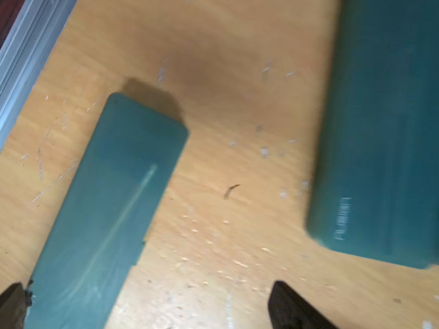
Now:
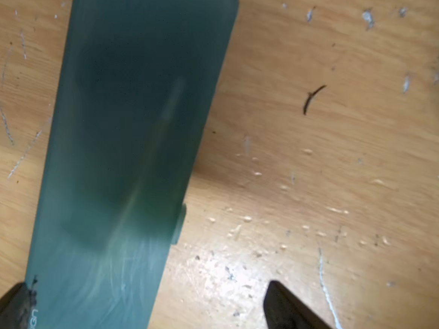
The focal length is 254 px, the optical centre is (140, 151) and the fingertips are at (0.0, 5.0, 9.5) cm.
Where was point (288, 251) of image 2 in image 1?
[208, 287]
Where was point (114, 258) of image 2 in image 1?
[94, 269]
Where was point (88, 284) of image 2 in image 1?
[73, 282]
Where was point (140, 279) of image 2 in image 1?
[107, 287]
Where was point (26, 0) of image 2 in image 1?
[72, 96]
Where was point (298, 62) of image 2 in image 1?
[224, 168]
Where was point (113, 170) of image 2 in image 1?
[104, 211]
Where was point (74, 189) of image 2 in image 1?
[79, 218]
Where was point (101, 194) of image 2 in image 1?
[95, 224]
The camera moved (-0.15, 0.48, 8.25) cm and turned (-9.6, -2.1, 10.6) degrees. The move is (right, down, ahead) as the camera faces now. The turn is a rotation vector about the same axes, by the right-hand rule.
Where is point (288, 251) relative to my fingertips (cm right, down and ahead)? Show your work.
In image 1: (208, 287)
Lens distortion: small
With the camera's turn undone = (208, 287) rotated by (9.6, 2.1, -10.6) degrees = (232, 223)
Parallax in x = 232 - 288 = -56 px
Pixels from centre = 232 - 140 = 92 px
Depth = (focal length * move right - pixels from centre * move ahead) / parallax = (254 * (-0.15) - 92 * 8.25) / (-56) = (-38.1 - 759) / (-56) = -797.1 / (-56) = 14.2 cm
Right of the camera ≈ 8.3 cm
Down from the camera ≈ 5.2 cm
Offset = (right, down, depth) - fingertips = (8.3, 5.2, 14.2) - (0.0, 5.0, 9.5) = (8.3, 0.2, 4.7) cm
Between the fingers? no
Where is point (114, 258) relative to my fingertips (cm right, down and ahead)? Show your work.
In image 1: (94, 269)
Lens distortion: small, but non-square pixels can throw off triangulation
Estimated depth ≈ 12.4 cm
Right of the camera ≈ -1.3 cm
Down from the camera ≈ 4.9 cm
Offset = (right, down, depth) - fingertips = (-1.3, 4.9, 12.4) - (0.0, 5.0, 9.5) = (-1.3, -0.1, 2.9) cm
Between the fingers? no
